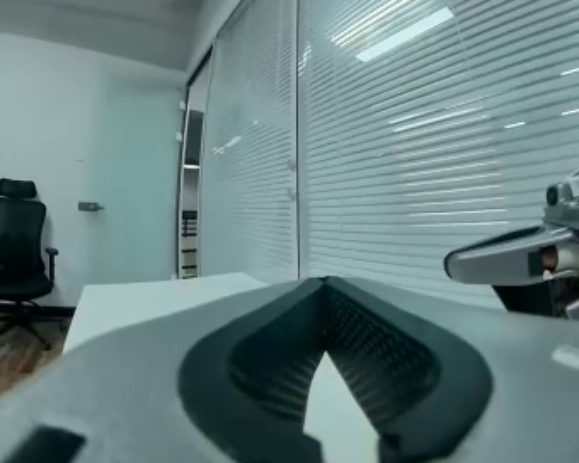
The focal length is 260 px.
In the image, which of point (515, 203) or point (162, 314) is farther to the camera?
point (162, 314)

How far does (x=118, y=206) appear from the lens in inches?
90.39

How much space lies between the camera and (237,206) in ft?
4.09

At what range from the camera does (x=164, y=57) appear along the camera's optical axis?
7.668 ft

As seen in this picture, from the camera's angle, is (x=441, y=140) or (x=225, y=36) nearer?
(x=441, y=140)

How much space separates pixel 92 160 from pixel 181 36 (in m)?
1.78

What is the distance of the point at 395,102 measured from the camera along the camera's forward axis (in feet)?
1.74

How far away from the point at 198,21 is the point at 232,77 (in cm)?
194.6

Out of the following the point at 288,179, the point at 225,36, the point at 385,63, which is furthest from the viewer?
the point at 225,36

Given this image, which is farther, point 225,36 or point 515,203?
point 225,36

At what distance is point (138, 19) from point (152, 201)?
211.6cm

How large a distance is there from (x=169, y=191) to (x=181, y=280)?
1803 millimetres

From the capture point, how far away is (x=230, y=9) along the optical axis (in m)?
1.42

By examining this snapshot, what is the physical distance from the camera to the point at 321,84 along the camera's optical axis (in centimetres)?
73.2

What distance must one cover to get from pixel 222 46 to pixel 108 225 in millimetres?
1925

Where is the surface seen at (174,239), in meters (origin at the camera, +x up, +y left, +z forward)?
(-0.115, 1.177, 2.631)

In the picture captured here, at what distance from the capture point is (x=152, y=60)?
2.27 metres

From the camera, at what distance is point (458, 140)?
0.43 metres

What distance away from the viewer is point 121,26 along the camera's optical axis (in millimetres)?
2014

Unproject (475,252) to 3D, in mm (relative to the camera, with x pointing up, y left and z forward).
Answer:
(-26, -152, 187)

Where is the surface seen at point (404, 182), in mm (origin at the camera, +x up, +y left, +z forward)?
(103, -264, 548)

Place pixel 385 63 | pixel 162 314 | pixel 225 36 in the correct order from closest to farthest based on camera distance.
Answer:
pixel 385 63 < pixel 162 314 < pixel 225 36

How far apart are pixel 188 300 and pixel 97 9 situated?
129.62 inches
